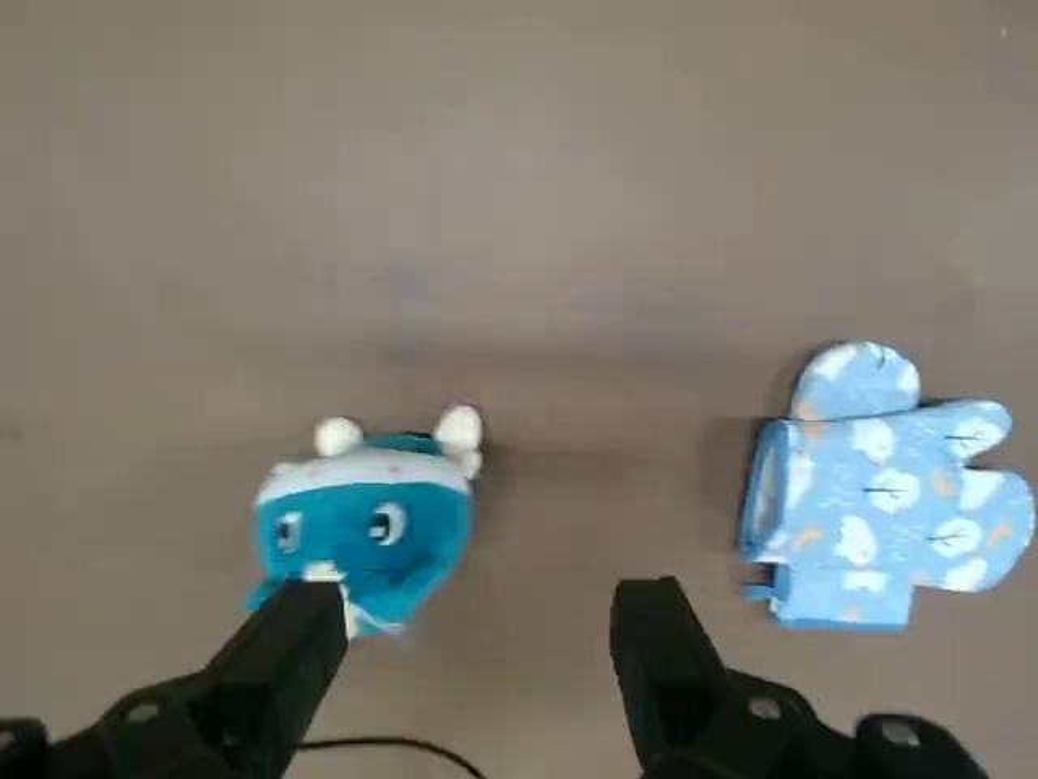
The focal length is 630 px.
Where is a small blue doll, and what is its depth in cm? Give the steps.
Position in the image: (373, 518)
Endpoints: (254, 513), (470, 524)
Size in pixels = √((470 - 254)² + (524 - 513)²) = 216 px
Real size ≈ 13.6 cm
Depth = focal length × real size / size in pixels = 630 × 13.6 / 216 = 39.7 cm
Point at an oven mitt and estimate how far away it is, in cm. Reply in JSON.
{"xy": [866, 510], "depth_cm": 52.5}
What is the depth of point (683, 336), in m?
0.529
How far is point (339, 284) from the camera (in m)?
0.508
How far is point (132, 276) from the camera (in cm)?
50.1
